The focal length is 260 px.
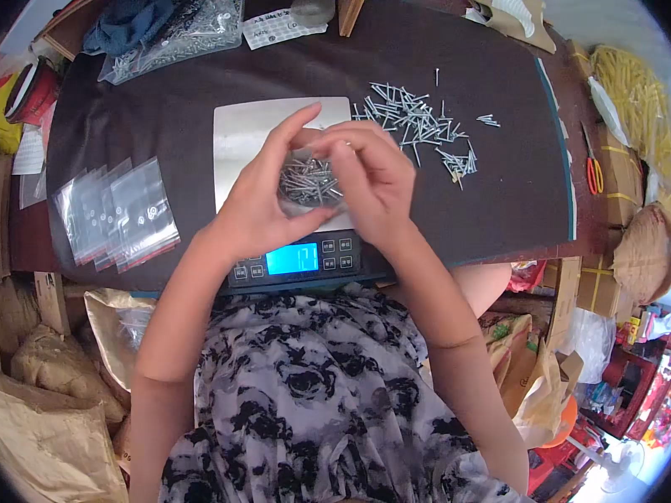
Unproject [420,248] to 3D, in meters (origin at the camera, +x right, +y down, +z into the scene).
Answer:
(0.084, -0.003, 0.245)

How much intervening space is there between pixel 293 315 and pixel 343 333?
0.084 metres

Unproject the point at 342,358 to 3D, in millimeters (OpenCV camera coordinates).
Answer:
(9, 136, 306)

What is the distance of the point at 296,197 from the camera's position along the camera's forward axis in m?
0.249

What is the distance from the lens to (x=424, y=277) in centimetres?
24.9

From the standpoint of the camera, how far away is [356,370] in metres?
0.279

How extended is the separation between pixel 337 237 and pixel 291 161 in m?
0.103

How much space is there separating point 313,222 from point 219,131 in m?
0.157

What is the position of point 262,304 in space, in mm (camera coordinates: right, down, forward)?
(-110, 80, 376)

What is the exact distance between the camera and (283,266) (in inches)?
11.72

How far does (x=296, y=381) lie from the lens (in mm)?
252

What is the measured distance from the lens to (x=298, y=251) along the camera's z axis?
0.972 ft

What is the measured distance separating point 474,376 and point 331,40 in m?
0.483

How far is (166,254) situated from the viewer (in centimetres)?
28.0

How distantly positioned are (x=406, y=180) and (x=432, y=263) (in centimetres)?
11.2

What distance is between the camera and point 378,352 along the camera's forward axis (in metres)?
0.293

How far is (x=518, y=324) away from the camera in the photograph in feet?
1.840
